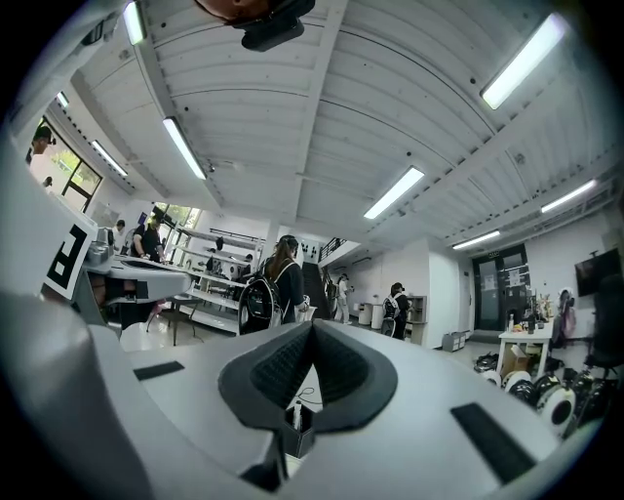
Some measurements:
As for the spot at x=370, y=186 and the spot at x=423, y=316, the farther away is the spot at x=423, y=316.
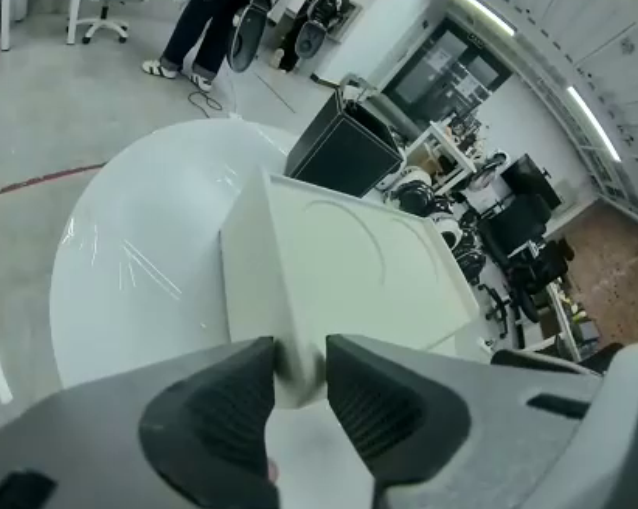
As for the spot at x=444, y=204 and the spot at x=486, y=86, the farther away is the spot at x=486, y=86.
